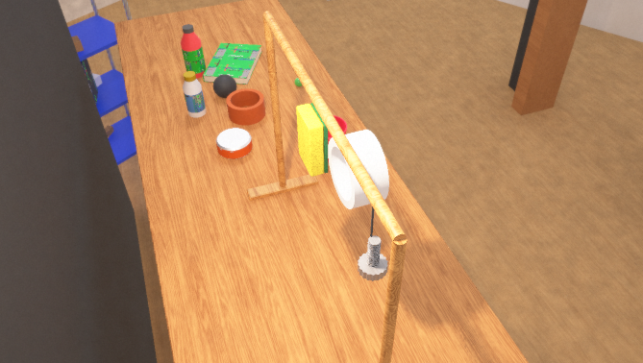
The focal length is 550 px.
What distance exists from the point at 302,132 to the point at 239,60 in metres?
0.903

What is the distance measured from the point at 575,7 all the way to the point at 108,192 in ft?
7.031

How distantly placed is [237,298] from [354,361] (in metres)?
0.249

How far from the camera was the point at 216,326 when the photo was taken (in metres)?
0.987

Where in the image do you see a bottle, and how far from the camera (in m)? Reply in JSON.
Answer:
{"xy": [192, 51], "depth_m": 1.540}

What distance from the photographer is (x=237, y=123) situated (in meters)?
1.428

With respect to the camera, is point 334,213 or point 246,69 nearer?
point 334,213

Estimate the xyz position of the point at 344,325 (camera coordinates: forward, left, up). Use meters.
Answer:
(0.986, -0.041, -0.257)

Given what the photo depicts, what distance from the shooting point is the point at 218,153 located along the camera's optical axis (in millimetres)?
1340

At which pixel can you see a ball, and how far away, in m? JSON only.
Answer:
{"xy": [224, 85], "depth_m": 1.475}

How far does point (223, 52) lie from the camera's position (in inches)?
65.50

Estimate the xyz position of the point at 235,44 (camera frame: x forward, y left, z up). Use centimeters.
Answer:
(169.6, 26.2, 41.9)

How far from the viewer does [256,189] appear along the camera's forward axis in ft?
4.042

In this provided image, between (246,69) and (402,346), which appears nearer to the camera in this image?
(402,346)

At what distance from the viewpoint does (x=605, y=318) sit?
6.494 feet

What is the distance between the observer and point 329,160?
787 millimetres

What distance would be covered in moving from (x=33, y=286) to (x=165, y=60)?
1.041 meters

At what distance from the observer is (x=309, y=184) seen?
1.248m

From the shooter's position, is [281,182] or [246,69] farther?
[246,69]
